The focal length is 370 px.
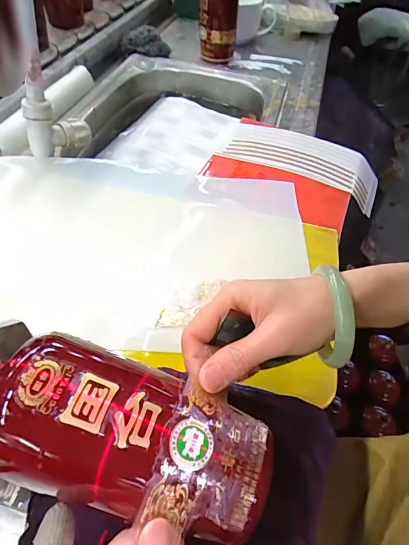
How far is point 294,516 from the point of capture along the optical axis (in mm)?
262

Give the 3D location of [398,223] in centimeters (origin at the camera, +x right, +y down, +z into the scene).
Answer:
(88.5, -22.4, 164.5)

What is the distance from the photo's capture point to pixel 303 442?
27.8 cm

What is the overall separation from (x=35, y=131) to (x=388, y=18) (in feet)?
8.523

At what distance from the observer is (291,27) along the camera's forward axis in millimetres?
941

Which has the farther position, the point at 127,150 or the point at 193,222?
the point at 127,150

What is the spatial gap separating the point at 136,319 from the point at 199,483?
457mm

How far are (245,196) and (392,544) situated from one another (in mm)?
404

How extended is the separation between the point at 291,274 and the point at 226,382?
33.1cm

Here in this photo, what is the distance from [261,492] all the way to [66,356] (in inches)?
5.66

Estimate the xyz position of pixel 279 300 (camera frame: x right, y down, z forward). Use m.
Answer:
(0.051, 0.019, 0.250)

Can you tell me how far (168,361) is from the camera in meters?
0.358

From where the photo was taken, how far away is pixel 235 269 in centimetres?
56.7

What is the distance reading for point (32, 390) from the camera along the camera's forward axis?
20.1 cm

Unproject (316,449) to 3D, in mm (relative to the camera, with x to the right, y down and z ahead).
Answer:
(83, 131, 279)

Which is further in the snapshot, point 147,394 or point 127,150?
point 127,150

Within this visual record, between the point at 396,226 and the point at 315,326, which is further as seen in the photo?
the point at 396,226

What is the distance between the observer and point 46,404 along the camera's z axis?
7.90 inches

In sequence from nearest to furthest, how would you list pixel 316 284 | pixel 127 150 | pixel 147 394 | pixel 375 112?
pixel 147 394, pixel 316 284, pixel 127 150, pixel 375 112

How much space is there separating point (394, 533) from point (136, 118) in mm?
731

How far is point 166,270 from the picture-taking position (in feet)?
1.973

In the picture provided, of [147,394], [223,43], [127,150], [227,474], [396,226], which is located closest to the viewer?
[227,474]

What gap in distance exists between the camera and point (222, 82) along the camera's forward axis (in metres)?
0.783
